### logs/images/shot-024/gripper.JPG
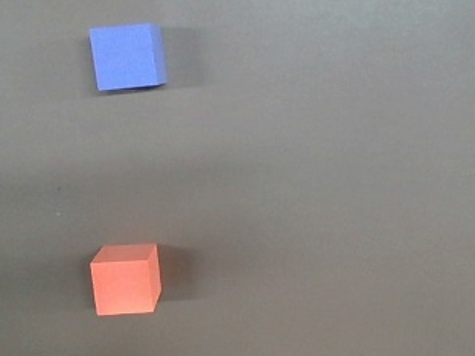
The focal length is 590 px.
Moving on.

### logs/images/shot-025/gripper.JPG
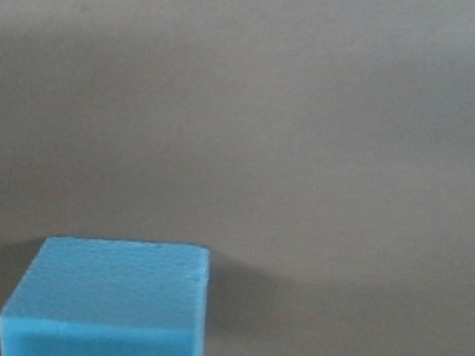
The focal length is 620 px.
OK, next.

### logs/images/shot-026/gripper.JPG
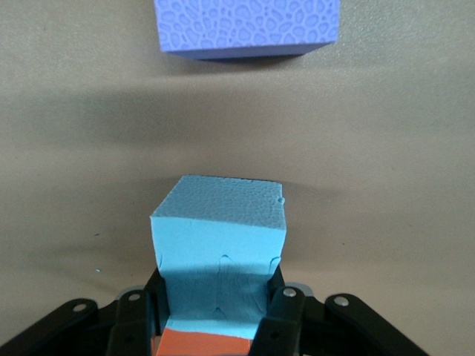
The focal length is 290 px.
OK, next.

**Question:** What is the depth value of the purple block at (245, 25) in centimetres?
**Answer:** 8.3 cm.

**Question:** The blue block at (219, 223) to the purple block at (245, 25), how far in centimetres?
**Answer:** 7.6 cm.

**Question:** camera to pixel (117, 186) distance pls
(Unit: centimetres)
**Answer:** 16.8 cm.

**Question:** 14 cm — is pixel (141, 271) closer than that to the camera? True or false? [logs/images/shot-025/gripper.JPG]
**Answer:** False.

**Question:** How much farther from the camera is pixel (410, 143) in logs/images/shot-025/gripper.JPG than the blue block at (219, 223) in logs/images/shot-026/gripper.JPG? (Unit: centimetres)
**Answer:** 9.2 cm.

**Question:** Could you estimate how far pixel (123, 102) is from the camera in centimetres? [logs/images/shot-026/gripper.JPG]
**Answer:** 15.2 cm.

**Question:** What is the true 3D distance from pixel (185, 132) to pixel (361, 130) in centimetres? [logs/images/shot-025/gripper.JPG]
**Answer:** 5.8 cm.

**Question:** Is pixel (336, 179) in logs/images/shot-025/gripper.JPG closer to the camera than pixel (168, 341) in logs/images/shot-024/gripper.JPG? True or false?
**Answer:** True.

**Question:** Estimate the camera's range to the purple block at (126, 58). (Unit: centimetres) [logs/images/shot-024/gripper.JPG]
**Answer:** 58.4 cm.

